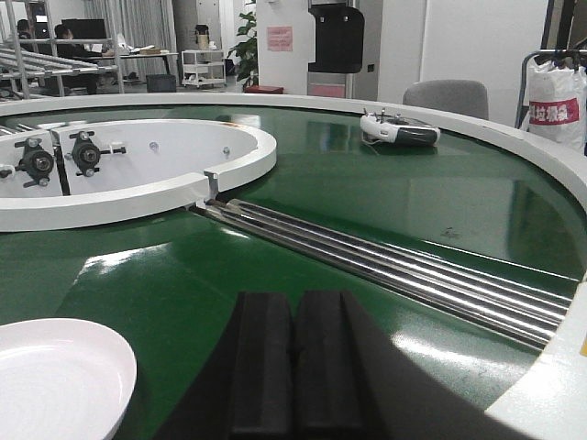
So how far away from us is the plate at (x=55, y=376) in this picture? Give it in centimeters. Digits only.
34.5

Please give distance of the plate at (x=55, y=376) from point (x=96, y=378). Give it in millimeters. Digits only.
32

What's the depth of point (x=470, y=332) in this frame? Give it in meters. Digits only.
0.400

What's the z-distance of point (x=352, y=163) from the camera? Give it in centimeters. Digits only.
90.3

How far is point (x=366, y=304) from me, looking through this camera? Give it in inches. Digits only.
17.3

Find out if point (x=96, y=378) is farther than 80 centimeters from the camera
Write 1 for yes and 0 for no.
0

